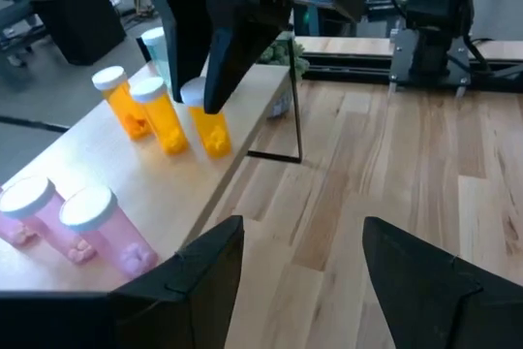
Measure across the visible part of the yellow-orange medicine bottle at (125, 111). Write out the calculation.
True size ≈ 6.4 cm
Edges: (104, 69), (139, 138)
Size in pixels = √((139 - 104)² + (138 - 69)²) = 77 px
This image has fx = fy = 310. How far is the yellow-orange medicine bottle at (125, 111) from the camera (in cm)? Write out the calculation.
Depth = focal length · true size / size in pixels = 310 · 6.4 / 77 = 25.8 cm
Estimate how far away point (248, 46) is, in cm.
18.4
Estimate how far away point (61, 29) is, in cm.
269.1
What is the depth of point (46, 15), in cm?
262.0
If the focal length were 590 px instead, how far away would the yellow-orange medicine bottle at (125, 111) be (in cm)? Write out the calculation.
Depth = focal length · true size / size in pixels = 590 · 6.4 / 77 = 49.0 cm
